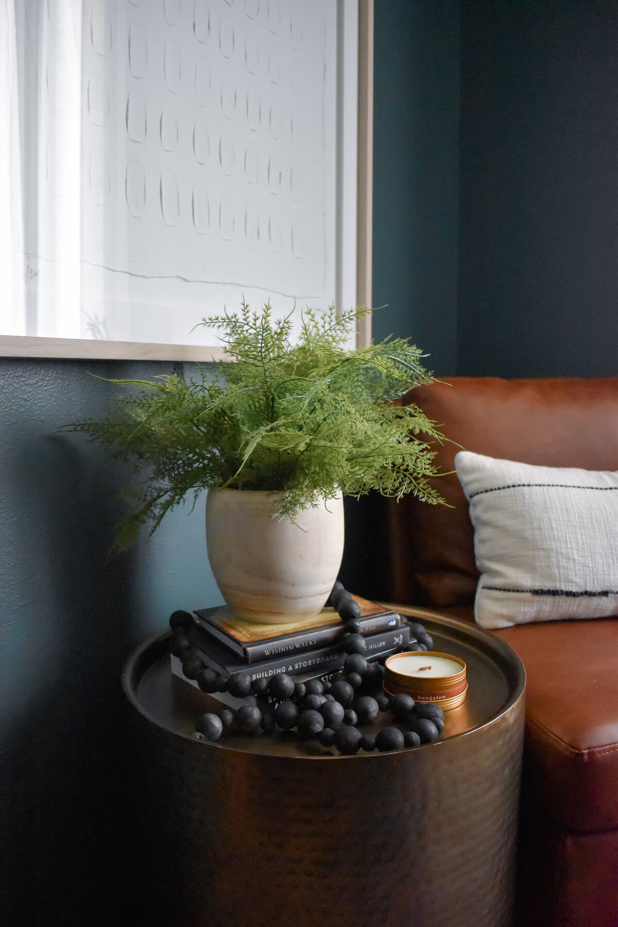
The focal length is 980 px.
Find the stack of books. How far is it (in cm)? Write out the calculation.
Location: (288, 644)
Edges: (171, 656), (409, 634)
Apparent size = √((409 - 171)² + (656 - 634)²) = 239 px
Physical size ≈ 24.2 cm
Depth = focal length · physical size / apparent size = 980 · 24.2 / 239 = 99.2 cm
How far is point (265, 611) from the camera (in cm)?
100.4
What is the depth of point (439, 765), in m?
0.852
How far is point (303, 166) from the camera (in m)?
1.350
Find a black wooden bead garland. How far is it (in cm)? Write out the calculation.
Location: (316, 694)
Edges: (184, 674), (442, 711)
Apparent size = √((442 - 184)² + (711 - 674)²) = 261 px
Physical size ≈ 24.4 cm
Depth = focal length · physical size / apparent size = 980 · 24.4 / 261 = 91.6 cm
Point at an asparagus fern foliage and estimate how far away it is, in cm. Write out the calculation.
Location: (276, 419)
Edges: (70, 427), (429, 380)
Apparent size = √((429 - 70)² + (427 - 380)²) = 362 px
Physical size ≈ 37.0 cm
Depth = focal length · physical size / apparent size = 980 · 37.0 / 362 = 100.2 cm
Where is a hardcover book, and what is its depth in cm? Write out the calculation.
Location: (295, 660)
Edges: (202, 658), (408, 644)
Apparent size = √((408 - 202)² + (658 - 644)²) = 206 px
Physical size ≈ 20.9 cm
Depth = focal length · physical size / apparent size = 980 · 20.9 / 206 = 99.4 cm
